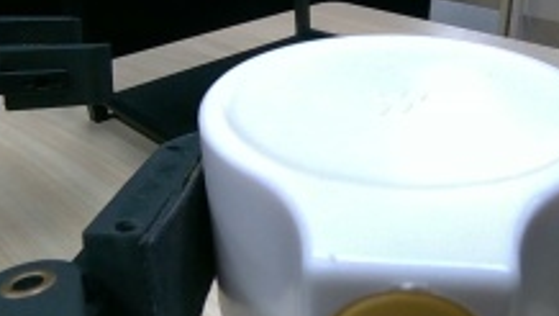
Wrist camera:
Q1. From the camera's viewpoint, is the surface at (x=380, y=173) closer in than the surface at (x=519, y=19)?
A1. yes

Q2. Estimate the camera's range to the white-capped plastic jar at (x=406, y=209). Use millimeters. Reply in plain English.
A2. The photo places the white-capped plastic jar at (x=406, y=209) at a depth of 63 mm.

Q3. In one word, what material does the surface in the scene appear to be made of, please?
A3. Wood

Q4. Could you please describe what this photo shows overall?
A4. A large, rounded white plastic object, which looks like a lidded container, fills much of the right side of the view, with a patch of yellow at its lower edge. Dark gripper parts are beside it on the left. Behind them is a pale wood-grain surface with a black stand or frame on it.

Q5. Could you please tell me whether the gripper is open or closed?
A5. The gripper looks at least partly open, with a dark finger resting beside the white object, though only one side of it can be seen clearly.

